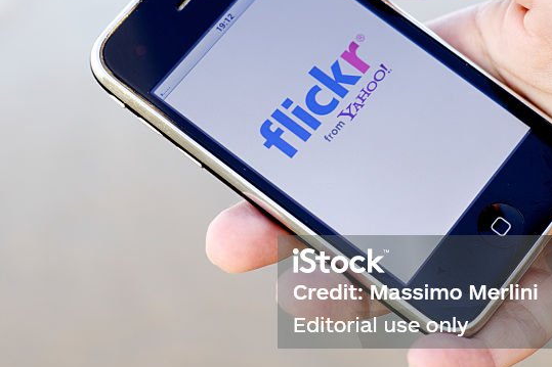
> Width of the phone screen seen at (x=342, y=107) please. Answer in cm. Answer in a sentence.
The span of the phone screen seen at (x=342, y=107) from edge to edge is 4.7 centimeters.
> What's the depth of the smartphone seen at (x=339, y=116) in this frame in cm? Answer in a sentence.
In camera coordinates, the smartphone seen at (x=339, y=116) has a depth of 34.9 centimeters.
